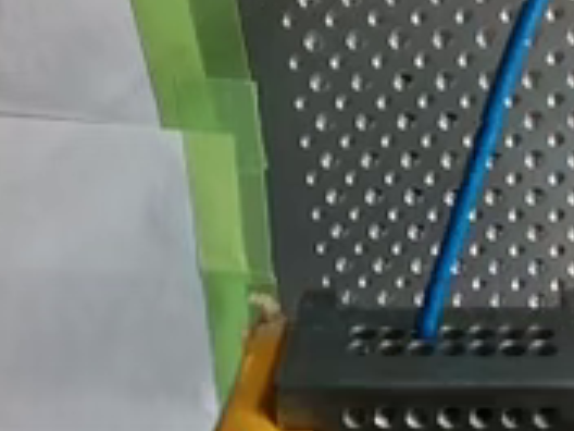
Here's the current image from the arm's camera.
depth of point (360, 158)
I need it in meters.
Point (360, 158) sits about 0.479 meters away.
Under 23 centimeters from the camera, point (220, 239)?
No.
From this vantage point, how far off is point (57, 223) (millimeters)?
554 millimeters, roughly.
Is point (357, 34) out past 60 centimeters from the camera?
No.
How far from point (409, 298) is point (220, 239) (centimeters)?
Approximately 10.4 centimeters.
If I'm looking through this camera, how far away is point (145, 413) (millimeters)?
Its depth is about 608 millimeters.
